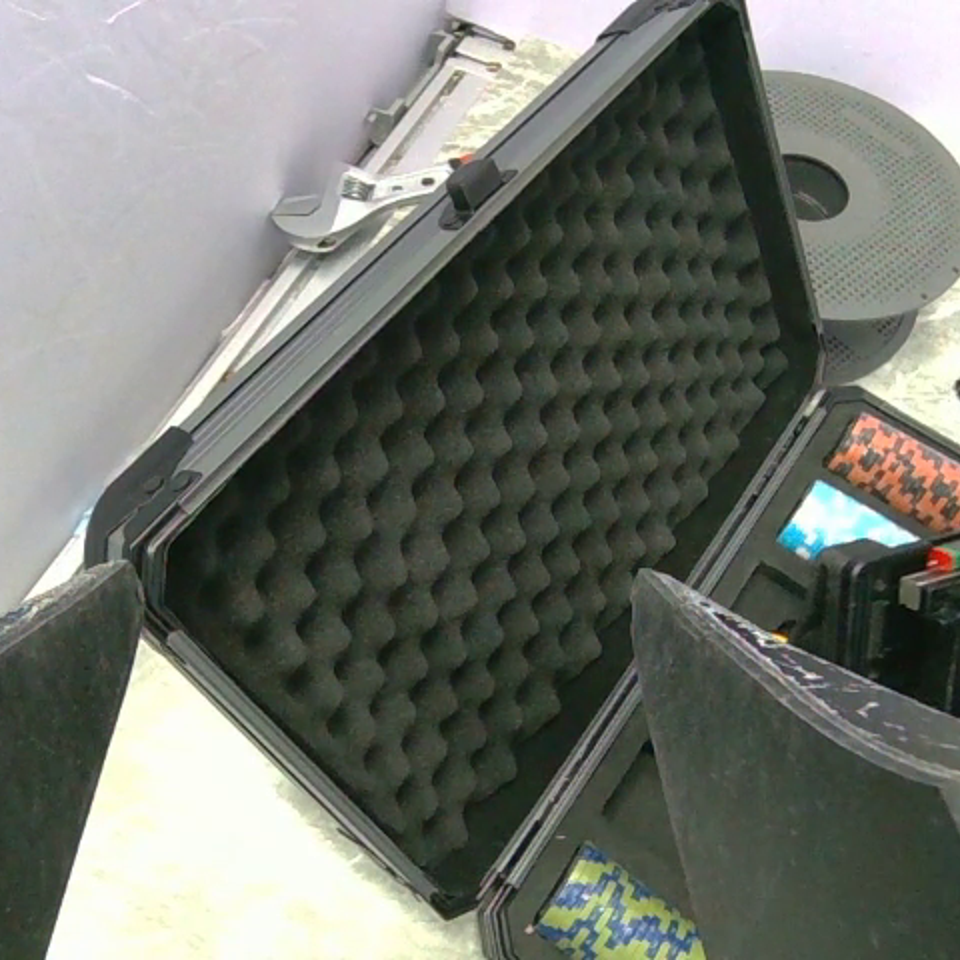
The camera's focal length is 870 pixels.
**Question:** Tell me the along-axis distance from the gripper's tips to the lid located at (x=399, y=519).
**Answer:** approx. 10.2 cm

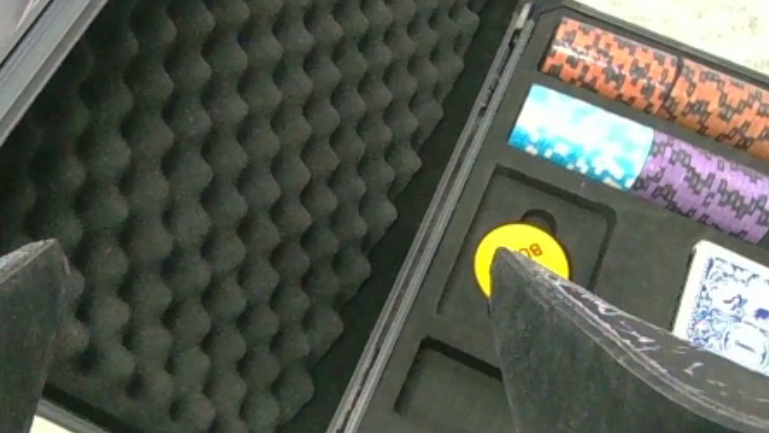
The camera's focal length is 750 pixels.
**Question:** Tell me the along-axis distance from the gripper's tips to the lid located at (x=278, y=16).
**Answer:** approx. 18.2 cm

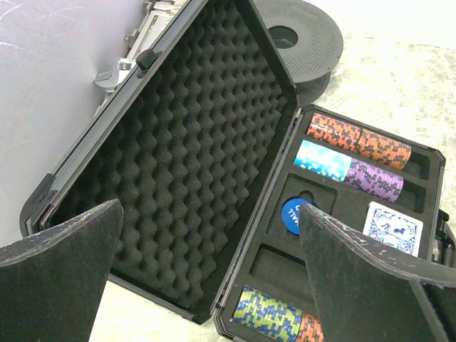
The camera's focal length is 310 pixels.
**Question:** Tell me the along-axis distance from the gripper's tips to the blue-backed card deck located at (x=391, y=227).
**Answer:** approx. 10.3 cm

